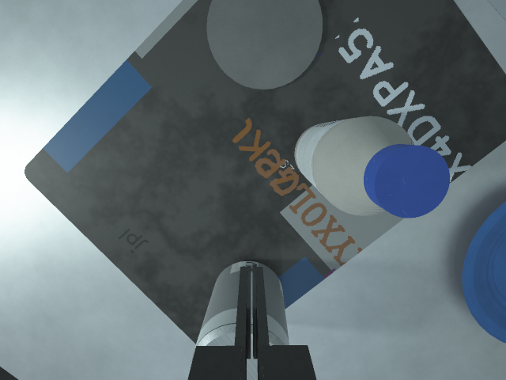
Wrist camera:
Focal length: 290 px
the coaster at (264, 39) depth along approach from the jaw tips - 16 centimeters
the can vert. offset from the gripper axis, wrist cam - down by 6 centimeters
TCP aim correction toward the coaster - right by 1 centimeter; up by 15 centimeters
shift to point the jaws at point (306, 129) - right by 5 centimeters; up by 7 centimeters
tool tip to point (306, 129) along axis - 16 centimeters
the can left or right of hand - left
